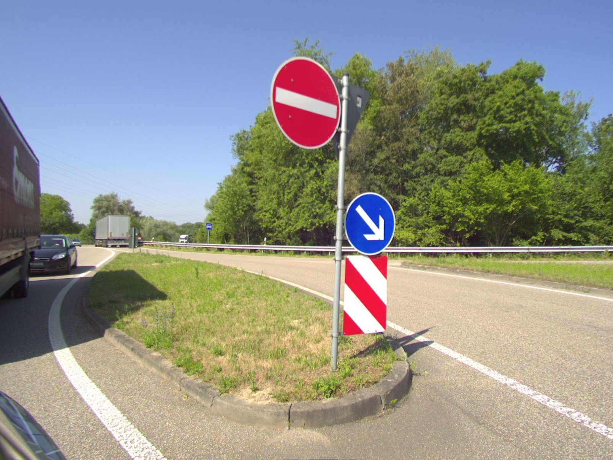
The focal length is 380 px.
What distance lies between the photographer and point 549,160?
42242 mm

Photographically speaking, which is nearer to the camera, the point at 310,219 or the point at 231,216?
the point at 310,219

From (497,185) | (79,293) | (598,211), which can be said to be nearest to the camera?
(79,293)

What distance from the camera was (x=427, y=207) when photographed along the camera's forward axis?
3223 cm

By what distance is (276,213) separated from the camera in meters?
40.3

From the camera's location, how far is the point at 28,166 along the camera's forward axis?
31.8 ft

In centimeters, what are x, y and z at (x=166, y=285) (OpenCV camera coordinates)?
(-348, 136, 976)

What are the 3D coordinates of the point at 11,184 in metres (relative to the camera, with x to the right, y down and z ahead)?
(-5.34, -0.81, 7.20)

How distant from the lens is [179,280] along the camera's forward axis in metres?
10.9

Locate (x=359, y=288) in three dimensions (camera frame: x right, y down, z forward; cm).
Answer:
(138, 146, 976)

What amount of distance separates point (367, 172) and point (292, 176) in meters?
9.64

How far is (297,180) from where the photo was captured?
126 ft

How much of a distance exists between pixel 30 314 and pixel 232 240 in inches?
1520

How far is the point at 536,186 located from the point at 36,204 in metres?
28.1

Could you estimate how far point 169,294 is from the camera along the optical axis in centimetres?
853

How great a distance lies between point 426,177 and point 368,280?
22881 mm

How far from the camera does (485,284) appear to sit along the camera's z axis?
404 inches

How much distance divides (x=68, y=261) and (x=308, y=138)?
47.5 feet

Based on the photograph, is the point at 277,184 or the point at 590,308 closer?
the point at 590,308

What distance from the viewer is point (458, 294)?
28.5ft

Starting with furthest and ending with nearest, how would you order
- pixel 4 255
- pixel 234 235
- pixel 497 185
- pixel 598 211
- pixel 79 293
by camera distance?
1. pixel 234 235
2. pixel 598 211
3. pixel 497 185
4. pixel 79 293
5. pixel 4 255

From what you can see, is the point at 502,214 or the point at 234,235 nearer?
the point at 502,214

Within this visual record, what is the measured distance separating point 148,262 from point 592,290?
17.6m
